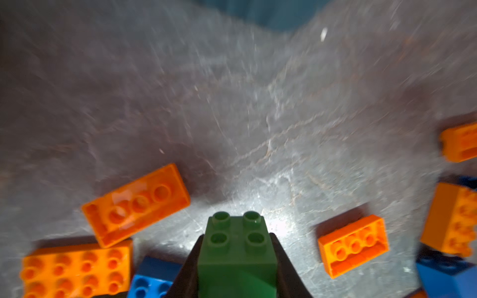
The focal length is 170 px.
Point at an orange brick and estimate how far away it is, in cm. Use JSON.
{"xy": [85, 270], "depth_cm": 11.4}
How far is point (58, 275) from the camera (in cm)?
11.1
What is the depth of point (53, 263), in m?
0.113
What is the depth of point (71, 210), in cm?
12.3
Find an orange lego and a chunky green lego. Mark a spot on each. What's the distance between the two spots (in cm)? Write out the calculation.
Orange lego: at (355, 243), depth ≈ 16.1 cm
Chunky green lego: at (237, 258), depth ≈ 6.9 cm
Gap across the image ≈ 12.1 cm
Depth gap = 16.1 - 6.9 = 9.2 cm
Total distance = √(gap across the image² + depth gap²) = √(12.1² + 9.2²) = 15.2 cm
